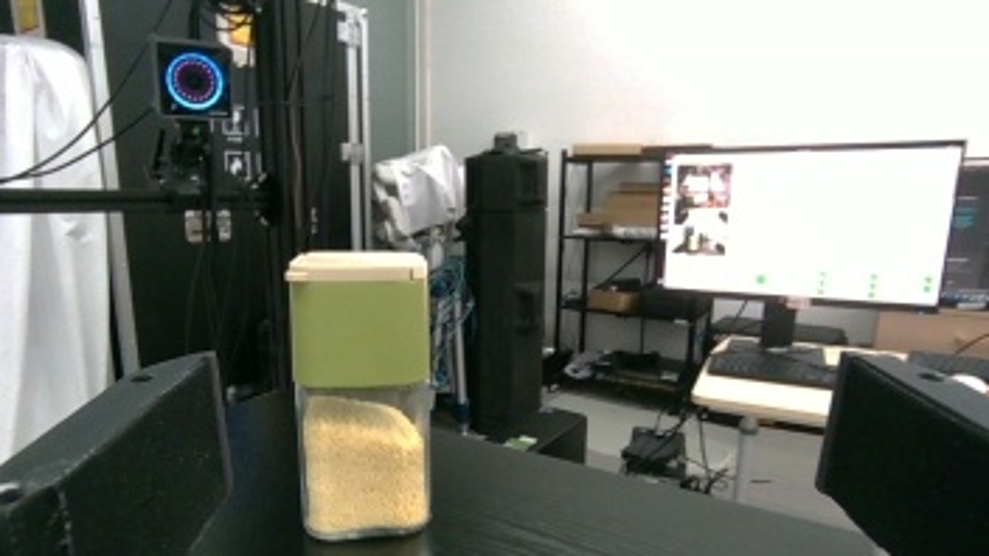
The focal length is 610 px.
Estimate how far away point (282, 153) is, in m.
1.406
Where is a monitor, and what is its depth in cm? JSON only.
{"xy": [802, 226], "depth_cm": 141.3}
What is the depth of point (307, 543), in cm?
27.8
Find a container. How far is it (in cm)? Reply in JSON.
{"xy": [355, 290], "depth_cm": 25.5}
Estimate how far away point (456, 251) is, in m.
2.672
